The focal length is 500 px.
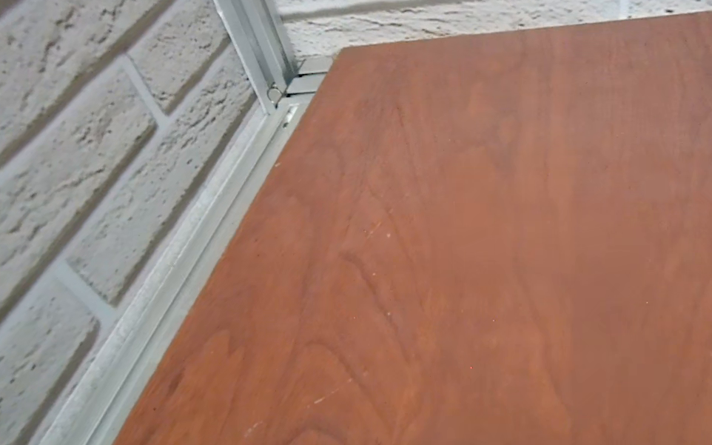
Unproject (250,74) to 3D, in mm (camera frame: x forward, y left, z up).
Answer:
(467, 82, 111)

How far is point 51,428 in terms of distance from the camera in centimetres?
29.1

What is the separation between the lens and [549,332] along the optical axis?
7.46 inches

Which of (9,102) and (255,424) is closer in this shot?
(255,424)

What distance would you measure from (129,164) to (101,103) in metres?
0.035

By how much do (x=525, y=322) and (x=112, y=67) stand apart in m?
0.292

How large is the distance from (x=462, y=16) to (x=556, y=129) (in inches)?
6.38

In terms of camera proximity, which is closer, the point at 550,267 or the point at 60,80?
the point at 550,267

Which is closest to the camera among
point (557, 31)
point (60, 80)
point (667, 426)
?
point (667, 426)

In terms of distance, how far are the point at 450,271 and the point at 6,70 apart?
0.783ft

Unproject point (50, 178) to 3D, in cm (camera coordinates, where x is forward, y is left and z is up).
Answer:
(31.2, 15.8, 1.8)

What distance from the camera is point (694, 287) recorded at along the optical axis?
0.181 metres

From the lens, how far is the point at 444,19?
415 mm

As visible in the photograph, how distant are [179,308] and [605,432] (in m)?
0.248

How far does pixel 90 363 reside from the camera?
0.316 metres

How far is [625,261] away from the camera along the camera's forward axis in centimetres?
20.2

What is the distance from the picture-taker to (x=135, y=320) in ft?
1.090

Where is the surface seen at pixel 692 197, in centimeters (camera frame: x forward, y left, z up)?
(21.6, -16.0, 1.2)

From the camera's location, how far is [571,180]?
250 millimetres

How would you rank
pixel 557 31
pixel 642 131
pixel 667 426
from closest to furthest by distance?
1. pixel 667 426
2. pixel 642 131
3. pixel 557 31

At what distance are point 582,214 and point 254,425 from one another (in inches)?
6.86

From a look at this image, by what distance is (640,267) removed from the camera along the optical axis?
0.197 m

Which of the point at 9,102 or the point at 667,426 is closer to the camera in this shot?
the point at 667,426
